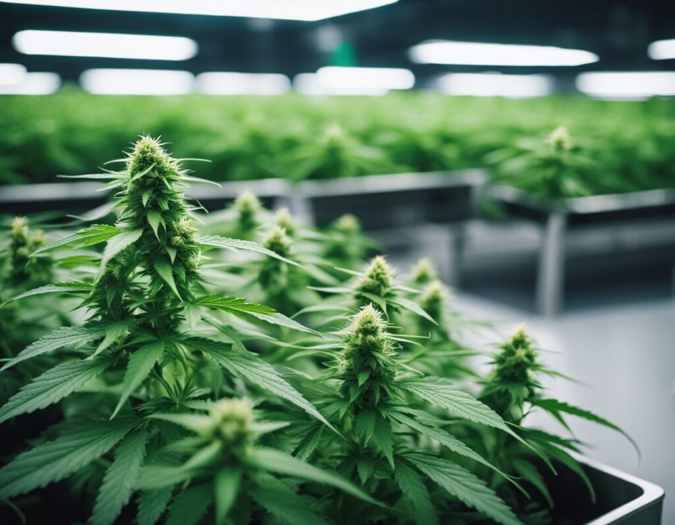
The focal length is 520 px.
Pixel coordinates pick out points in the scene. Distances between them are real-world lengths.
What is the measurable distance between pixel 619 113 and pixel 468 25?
4.17ft

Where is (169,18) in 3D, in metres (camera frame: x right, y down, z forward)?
(-1.19, -1.72, 3.67)

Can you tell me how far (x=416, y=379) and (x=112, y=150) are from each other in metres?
2.01

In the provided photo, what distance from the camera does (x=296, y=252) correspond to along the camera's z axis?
3.18 ft

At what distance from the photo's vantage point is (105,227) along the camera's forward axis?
1.91 feet

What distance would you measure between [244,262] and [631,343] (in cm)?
165

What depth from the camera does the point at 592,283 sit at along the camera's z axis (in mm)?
2682

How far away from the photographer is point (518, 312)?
2.25m

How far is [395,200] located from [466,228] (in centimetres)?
46

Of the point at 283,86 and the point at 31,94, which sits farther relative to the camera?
the point at 283,86

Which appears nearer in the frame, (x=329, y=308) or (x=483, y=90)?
(x=329, y=308)

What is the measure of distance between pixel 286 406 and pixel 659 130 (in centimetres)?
289

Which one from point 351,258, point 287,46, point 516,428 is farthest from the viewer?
point 287,46

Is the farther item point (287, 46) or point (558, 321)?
point (287, 46)

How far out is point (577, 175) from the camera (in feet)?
7.21

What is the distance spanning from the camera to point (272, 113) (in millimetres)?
2869

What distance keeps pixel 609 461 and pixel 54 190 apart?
1.89 meters

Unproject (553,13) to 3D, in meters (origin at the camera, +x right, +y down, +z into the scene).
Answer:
(1.50, -1.73, 3.60)

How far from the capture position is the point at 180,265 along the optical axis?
0.60 meters

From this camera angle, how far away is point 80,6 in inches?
79.9

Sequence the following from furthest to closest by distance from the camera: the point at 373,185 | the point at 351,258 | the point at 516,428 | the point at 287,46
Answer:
the point at 287,46 → the point at 373,185 → the point at 351,258 → the point at 516,428

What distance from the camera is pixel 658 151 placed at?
8.59 ft

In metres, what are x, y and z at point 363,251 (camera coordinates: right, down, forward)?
(0.07, -0.03, 1.48)
